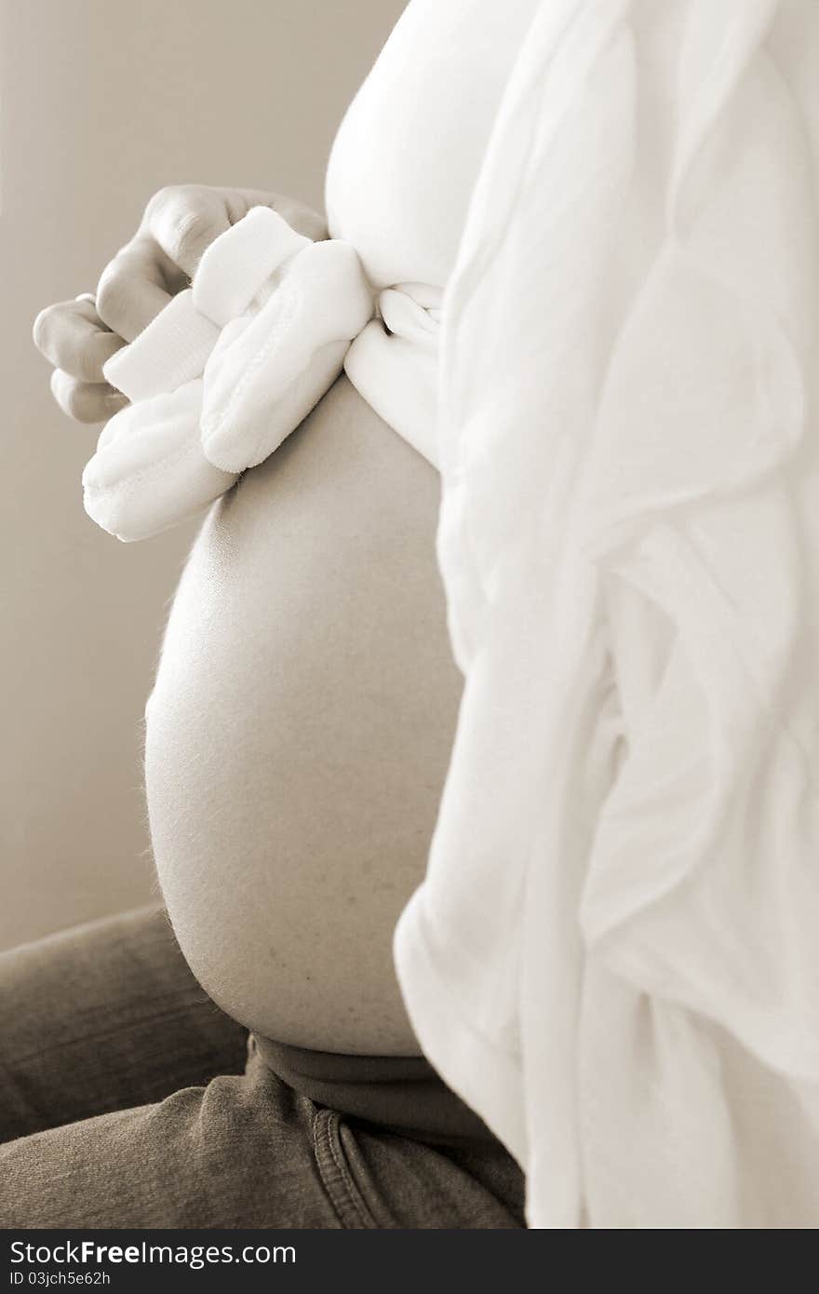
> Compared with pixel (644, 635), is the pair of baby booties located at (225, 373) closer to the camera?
No.
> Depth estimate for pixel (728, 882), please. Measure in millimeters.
568 millimeters.
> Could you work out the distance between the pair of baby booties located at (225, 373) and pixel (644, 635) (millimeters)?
213 millimeters.
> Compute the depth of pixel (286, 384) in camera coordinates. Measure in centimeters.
69.3 centimeters.
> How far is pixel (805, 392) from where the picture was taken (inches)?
22.3 inches.
